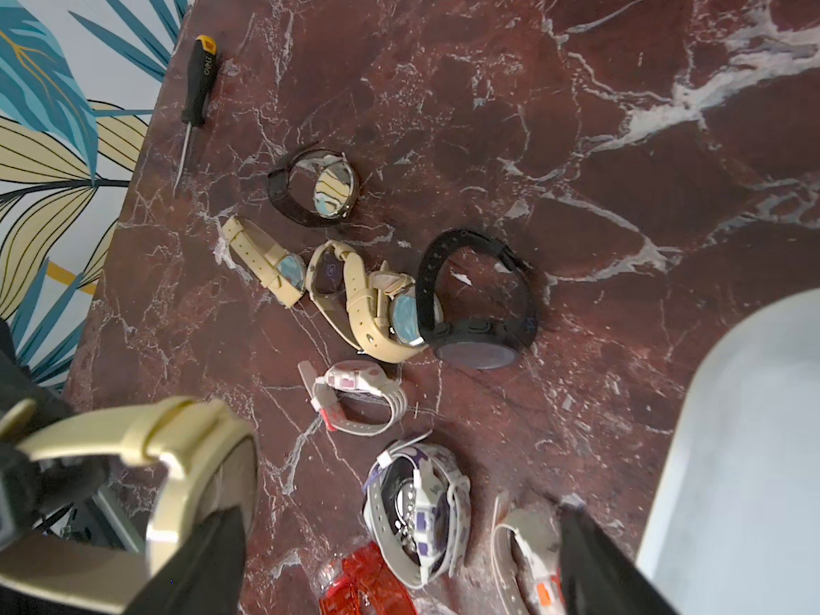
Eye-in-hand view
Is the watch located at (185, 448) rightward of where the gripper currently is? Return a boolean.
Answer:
false
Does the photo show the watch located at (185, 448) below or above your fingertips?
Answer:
above
